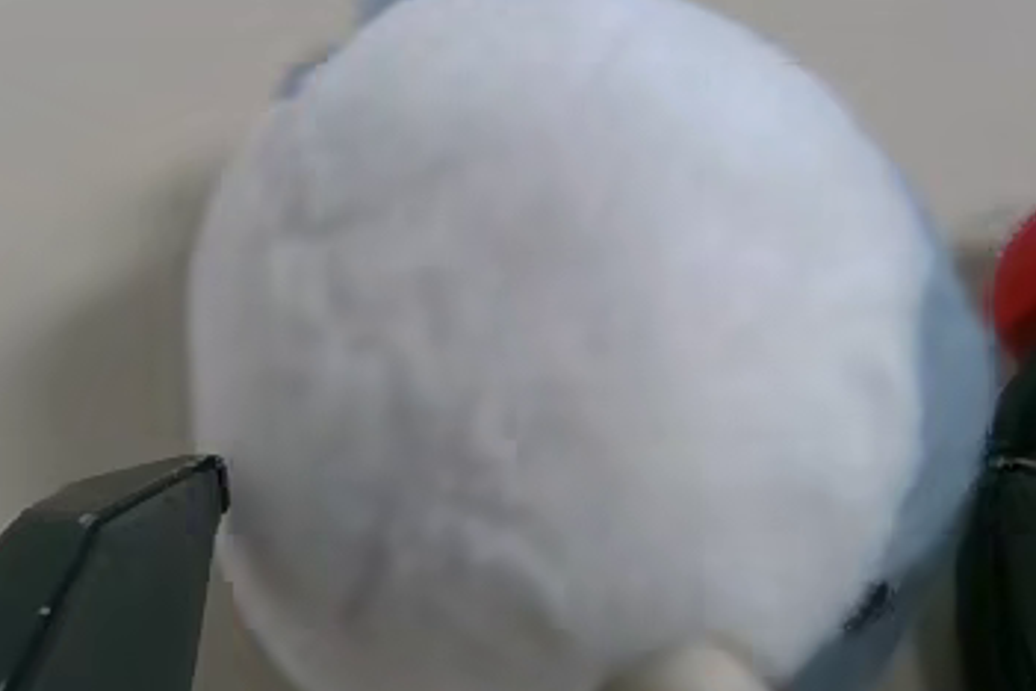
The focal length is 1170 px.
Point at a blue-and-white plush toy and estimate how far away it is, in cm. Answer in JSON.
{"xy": [591, 355], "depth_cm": 8.9}
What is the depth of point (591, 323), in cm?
8.9
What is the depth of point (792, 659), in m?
0.090
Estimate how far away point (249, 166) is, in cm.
11.0
